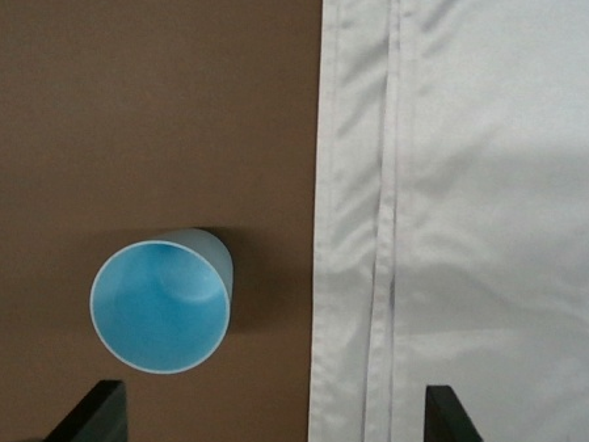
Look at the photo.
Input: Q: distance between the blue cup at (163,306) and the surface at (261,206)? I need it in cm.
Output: 9.5 centimetres
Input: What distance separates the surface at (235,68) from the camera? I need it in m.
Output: 0.332 metres
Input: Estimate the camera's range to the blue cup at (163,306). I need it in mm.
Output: 348 millimetres
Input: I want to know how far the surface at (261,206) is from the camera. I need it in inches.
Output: 13.8 inches
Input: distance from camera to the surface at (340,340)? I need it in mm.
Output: 365 millimetres
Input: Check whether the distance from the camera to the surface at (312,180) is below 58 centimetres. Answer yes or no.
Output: yes
